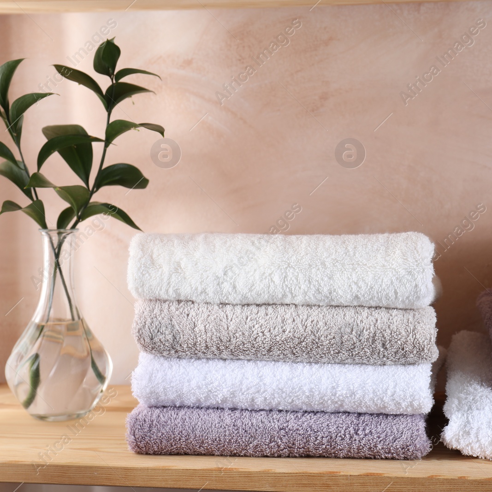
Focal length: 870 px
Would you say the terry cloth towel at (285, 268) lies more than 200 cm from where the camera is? No
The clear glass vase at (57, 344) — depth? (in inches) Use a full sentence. Looking through the camera, the clear glass vase at (57, 344) is about 38.4 in away.
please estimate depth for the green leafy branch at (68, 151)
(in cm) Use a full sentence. Along the camera's viewing axis, the green leafy branch at (68, 151) is 99.5 cm out.
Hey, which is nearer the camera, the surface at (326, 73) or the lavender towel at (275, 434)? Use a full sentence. Of the surface at (326, 73) and the lavender towel at (275, 434), the one in front from the camera's view is the lavender towel at (275, 434).
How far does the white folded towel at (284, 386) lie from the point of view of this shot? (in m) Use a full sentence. The z-distance from the camera to the white folded towel at (284, 386) is 0.876 m.
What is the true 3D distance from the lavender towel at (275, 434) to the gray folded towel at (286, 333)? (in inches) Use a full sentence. Between the lavender towel at (275, 434) and the gray folded towel at (286, 333), the distance is 4.0 in.
